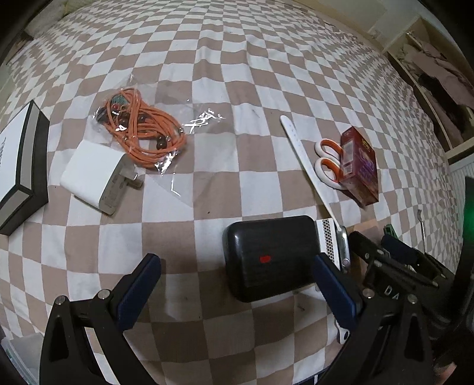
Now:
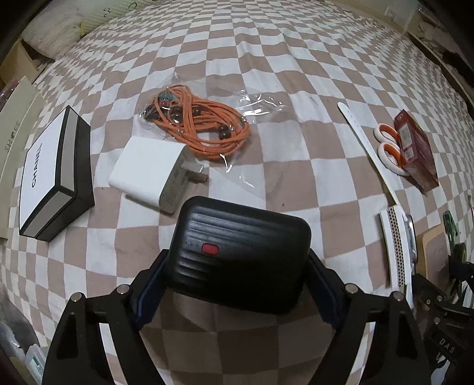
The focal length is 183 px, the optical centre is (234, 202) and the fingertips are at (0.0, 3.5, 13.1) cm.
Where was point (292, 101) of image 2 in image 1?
[233, 112]
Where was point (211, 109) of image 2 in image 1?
[154, 117]
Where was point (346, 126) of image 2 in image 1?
[285, 140]
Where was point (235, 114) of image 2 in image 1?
[174, 124]
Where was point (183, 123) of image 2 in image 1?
[128, 129]
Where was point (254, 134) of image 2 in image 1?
[190, 144]
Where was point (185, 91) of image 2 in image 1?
[135, 96]
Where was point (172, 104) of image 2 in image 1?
[122, 109]
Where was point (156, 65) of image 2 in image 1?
[117, 63]
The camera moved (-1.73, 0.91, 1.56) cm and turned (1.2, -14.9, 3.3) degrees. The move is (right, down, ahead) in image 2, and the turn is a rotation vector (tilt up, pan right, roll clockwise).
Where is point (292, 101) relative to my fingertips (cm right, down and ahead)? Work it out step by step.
Same point in image 1: (233, 112)
Lens distortion: too large to triangulate
Depth by eye ~ 14.8 cm
Right of the camera ~ 5.5 cm
Down from the camera ~ -9.7 cm
From the fingertips = (right, down, depth) - fingertips = (5.5, -9.7, 14.8) - (0.0, 3.5, 13.1) = (5.5, -13.2, 1.7) cm
Between the fingers? no
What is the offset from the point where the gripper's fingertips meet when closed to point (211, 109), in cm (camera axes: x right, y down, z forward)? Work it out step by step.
Same point in image 1: (154, 117)
Lens distortion: too large to triangulate
Depth by eye ~ 13.7 cm
Right of the camera ~ -1.9 cm
Down from the camera ~ -7.8 cm
From the fingertips = (right, down, depth) - fingertips = (-1.9, -7.8, 13.7) - (0.0, 3.5, 13.1) = (-1.9, -11.3, 0.6) cm
Between the fingers? no
